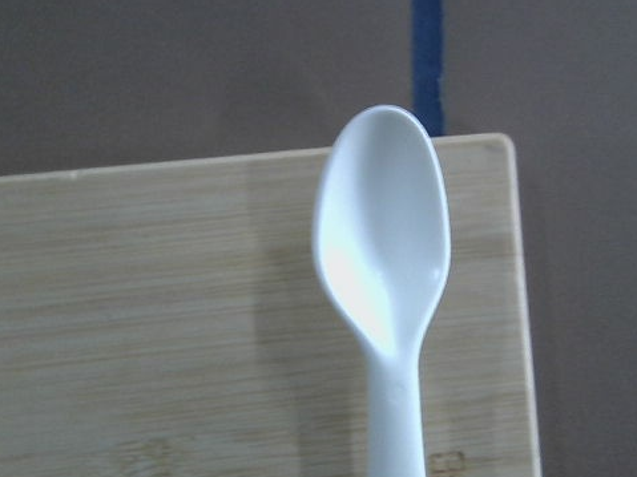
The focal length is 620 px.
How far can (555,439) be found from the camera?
181 millimetres

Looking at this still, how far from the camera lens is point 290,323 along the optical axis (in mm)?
167

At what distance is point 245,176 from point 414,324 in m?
0.060

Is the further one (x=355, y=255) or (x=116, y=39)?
(x=116, y=39)

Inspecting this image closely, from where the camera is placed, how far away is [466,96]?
18.3cm

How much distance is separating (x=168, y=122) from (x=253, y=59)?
3.1cm

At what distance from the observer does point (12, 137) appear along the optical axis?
183 millimetres

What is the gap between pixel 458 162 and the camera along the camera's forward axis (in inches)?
6.56

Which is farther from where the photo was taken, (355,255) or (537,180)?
(537,180)

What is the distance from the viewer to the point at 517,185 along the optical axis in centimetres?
18.2

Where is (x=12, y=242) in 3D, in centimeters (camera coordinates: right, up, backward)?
(-8.0, -0.1, -16.8)

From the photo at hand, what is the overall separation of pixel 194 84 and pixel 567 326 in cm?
13.2

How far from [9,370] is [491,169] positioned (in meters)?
0.139

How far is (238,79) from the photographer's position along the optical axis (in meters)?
0.183

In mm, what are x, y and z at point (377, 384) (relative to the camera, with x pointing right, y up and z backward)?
(14, -34, -145)

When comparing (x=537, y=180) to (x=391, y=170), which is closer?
(x=391, y=170)

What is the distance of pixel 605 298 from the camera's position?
18.2cm

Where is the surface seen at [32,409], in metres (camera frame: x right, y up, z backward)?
(-0.075, -0.045, -0.167)

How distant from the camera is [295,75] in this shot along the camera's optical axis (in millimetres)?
183

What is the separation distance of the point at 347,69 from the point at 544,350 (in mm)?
102

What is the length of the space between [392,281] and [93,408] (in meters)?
0.086
